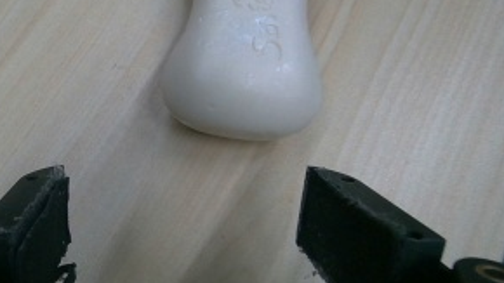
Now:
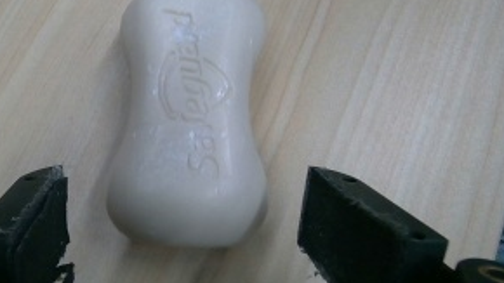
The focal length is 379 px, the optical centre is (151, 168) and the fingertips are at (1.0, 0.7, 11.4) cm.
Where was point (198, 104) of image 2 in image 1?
out of view
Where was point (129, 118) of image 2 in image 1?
[192, 10]
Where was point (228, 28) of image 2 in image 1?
out of view
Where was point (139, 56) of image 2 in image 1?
out of view
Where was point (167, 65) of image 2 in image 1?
out of view
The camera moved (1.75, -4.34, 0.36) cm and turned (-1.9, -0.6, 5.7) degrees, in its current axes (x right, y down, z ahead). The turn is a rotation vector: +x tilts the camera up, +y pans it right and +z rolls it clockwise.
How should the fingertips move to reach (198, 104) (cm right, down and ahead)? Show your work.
Same point in image 1: out of view, so can't triangulate
Depth by eye ≈ 11.5 cm
Right of the camera = (x − centre x) × depth / focal length = (198 − 151) × 11.5 / 379 = 1.4 cm
Down from the camera = (y − centre y) × depth / focal length = (104 − 168) × 11.5 / 379 = -1.9 cm
From the fingertips = (right, down, depth) − fingertips = (1.4, -1.9, 11.5) − (1.0, 0.7, 11.4) = (0.4, -2.6, 0.1) cm
Between the fingers? no
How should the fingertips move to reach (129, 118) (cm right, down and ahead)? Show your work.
Same point in image 1: (192, 10)
Lens distortion: small
With the camera's turn undone = (192, 10) rotated by (1.9, 0.6, -5.7) degrees = (180, -9)
Disparity in y = -9 − 118 = -127 px
Pixels from centre = -9 − 168 = -177 px
Depth = (focal length × move down − pixels from centre × move ahead) / disparity = (379 × (-4.34) − (-177) × 0.36) / (-127) = (-1644.86 − (-63.72)) / (-127) = -1581.14 / (-127) = 12.4 cm
Right of the camera = (x − centre x) × depth / focal length = (129 − 151) × 12.4 / 379 = -0.7 cm
Down from the camera = (y − centre y) × depth / focal length = (118 − 168) × 12.4 / 379 = -1.6 cm
From the fingertips = (right, down, depth) − fingertips = (-0.7, -1.6, 12.4) − (1.0, 0.7, 11.4) = (-1.7, -2.3, 1.0) cm
Between the fingers? no
